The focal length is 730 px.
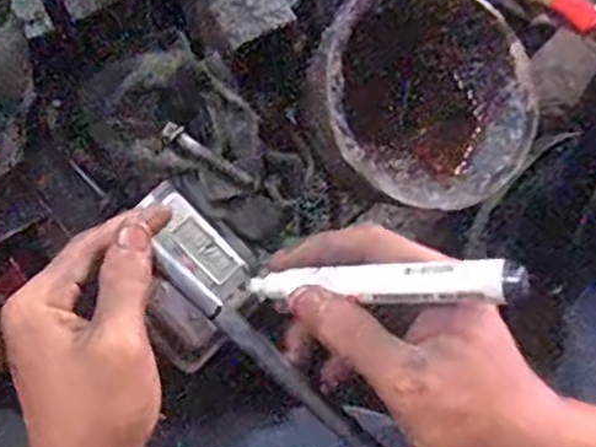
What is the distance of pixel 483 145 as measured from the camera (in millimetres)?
434

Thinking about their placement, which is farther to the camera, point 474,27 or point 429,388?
point 474,27

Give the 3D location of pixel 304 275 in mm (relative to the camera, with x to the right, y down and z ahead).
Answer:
(2, 24, 334)

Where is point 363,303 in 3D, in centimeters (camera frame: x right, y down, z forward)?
(2.8, 3.5, 32.2)

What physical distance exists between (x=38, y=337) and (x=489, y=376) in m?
0.190

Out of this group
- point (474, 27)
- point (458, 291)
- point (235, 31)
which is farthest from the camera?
point (474, 27)

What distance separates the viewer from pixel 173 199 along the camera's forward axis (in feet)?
1.260

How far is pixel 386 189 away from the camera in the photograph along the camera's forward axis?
0.401 meters

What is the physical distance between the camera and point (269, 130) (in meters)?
0.412

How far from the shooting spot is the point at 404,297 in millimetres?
314

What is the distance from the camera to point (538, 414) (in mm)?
316

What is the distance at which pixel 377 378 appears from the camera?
0.311 meters

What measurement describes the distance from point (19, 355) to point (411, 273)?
0.171 meters

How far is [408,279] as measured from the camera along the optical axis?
0.311 meters

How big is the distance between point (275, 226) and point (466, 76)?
0.144 m

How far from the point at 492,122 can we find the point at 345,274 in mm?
166

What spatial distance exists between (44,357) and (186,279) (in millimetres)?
74

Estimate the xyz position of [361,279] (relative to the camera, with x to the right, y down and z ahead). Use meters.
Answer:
(0.027, 0.024, 0.321)

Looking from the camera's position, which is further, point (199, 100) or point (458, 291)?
point (199, 100)

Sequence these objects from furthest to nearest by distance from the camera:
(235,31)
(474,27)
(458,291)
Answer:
(474,27), (235,31), (458,291)

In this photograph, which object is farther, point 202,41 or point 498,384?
point 202,41

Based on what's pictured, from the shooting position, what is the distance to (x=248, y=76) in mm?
403

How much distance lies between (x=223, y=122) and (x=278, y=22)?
62 millimetres
